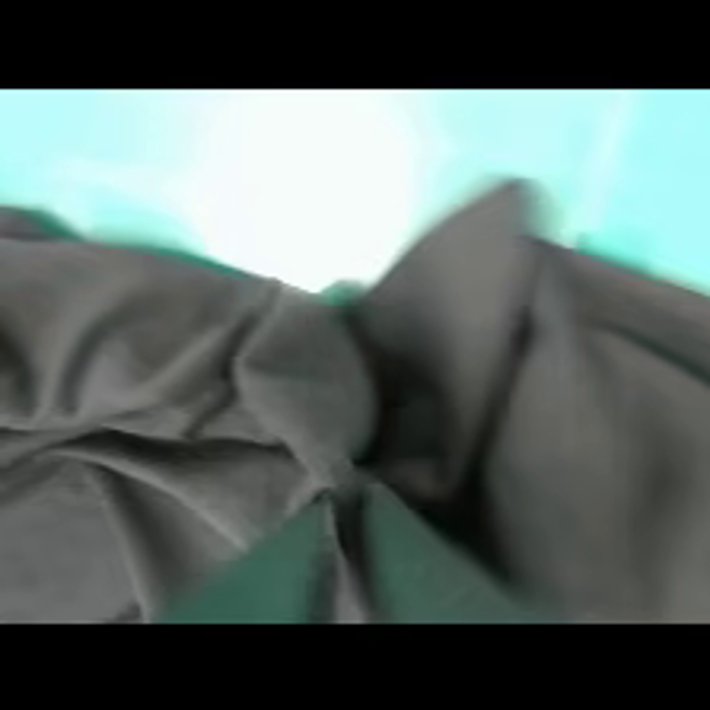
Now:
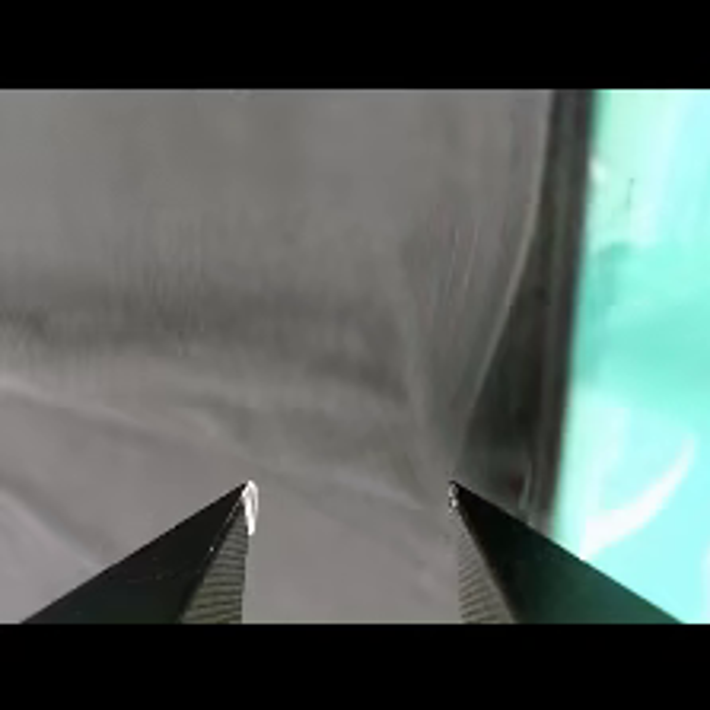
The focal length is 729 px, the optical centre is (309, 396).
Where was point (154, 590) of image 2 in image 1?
on the gripper
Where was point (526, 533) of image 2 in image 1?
on the gripper
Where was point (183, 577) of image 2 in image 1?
on the gripper
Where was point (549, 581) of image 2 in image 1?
on the gripper
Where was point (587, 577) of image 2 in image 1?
on the gripper
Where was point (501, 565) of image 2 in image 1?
on the gripper
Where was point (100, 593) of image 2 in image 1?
on the gripper
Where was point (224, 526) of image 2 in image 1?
on the gripper
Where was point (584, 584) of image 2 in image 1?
on the gripper
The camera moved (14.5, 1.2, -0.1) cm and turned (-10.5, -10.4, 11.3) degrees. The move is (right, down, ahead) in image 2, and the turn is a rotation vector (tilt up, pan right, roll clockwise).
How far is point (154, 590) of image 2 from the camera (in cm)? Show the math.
Match in image 1: it moves with the camera, so can't triangulate
Depth by eye ≈ 11.5 cm
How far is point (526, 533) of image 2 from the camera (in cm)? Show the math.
Match in image 1: it moves with the camera, so can't triangulate
Depth by eye ≈ 13.6 cm
